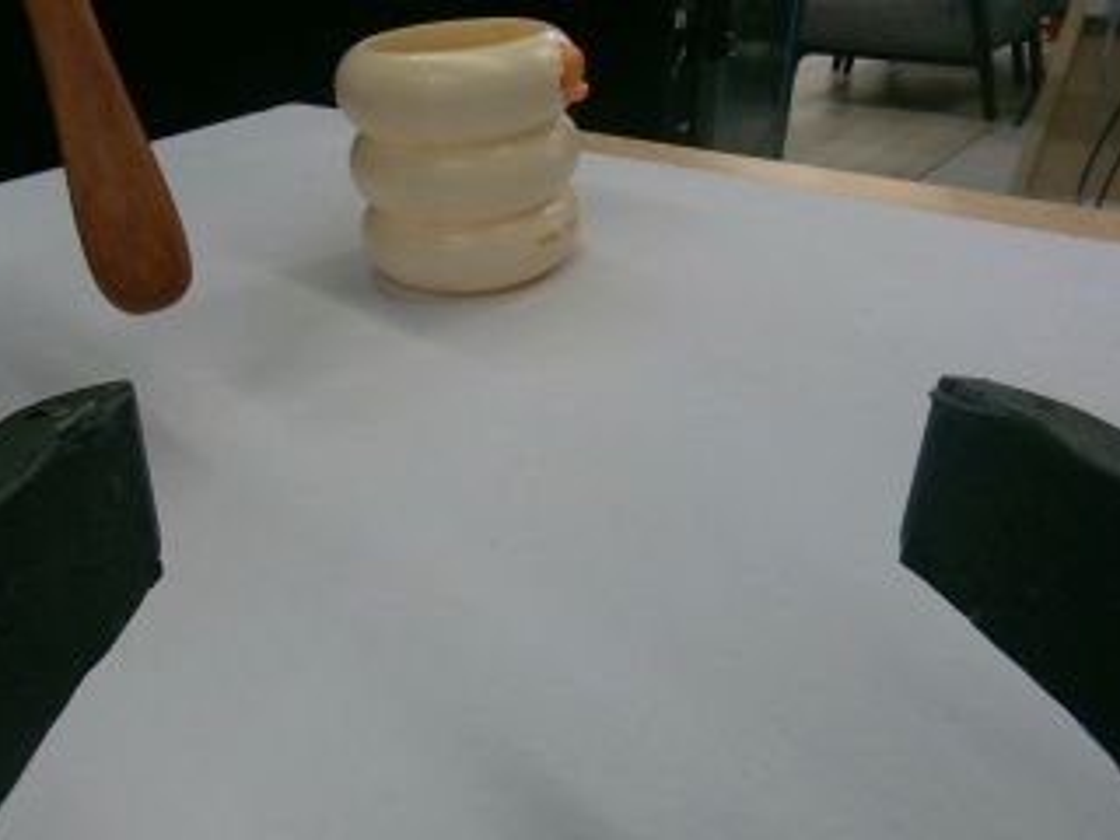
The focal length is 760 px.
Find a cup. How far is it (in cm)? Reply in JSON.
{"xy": [456, 89], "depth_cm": 28.7}
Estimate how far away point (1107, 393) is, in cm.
24.1
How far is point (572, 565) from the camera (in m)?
0.203
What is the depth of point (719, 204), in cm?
40.4
